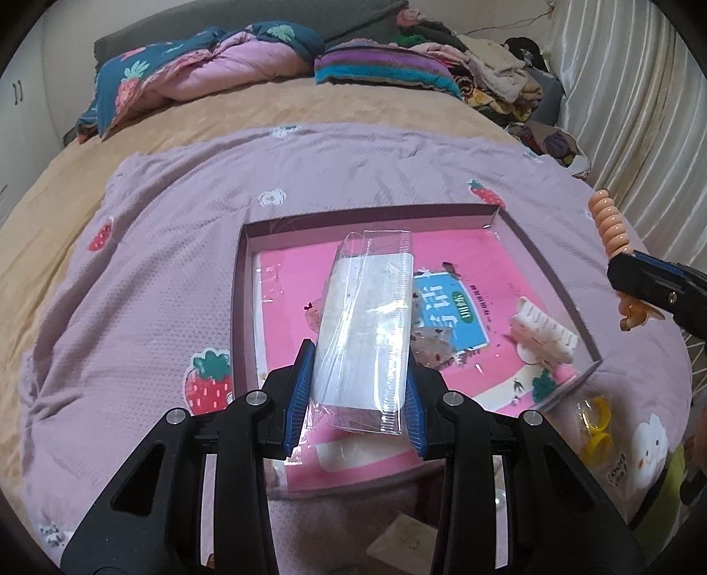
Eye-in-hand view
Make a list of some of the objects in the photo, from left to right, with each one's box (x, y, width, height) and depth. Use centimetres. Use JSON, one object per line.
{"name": "pink box", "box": [232, 204, 369, 291], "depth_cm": 25.5}
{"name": "striped pillow", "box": [315, 40, 147, 59], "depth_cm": 76.8}
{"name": "white plastic clip", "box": [509, 296, 69, 69], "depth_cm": 18.8}

